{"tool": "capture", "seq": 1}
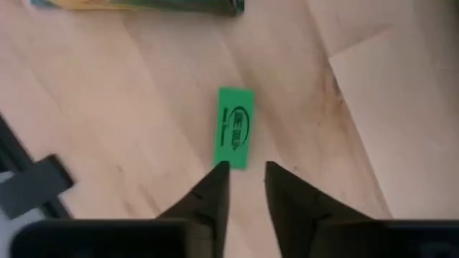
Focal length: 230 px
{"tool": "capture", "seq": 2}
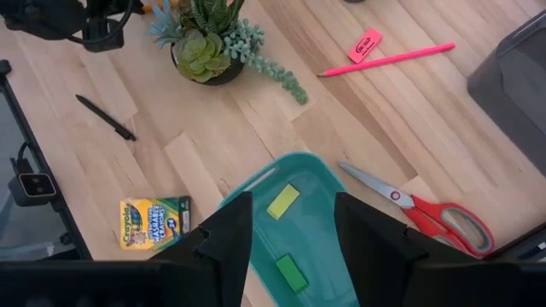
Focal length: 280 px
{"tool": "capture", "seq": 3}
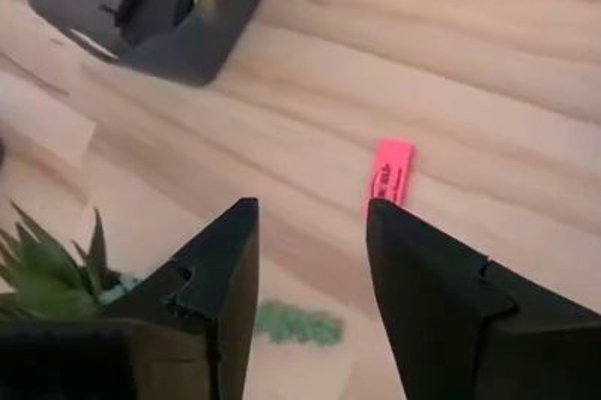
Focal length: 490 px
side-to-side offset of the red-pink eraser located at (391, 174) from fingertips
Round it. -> right: 6 centimetres
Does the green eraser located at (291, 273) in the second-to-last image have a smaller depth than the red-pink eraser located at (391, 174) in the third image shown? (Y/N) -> N
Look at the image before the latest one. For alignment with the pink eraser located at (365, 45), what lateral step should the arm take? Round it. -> right: 12 centimetres
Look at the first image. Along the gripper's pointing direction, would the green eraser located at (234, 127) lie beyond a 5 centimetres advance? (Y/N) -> N
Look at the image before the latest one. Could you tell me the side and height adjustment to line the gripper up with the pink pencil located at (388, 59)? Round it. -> right: 14 centimetres, up: 5 centimetres
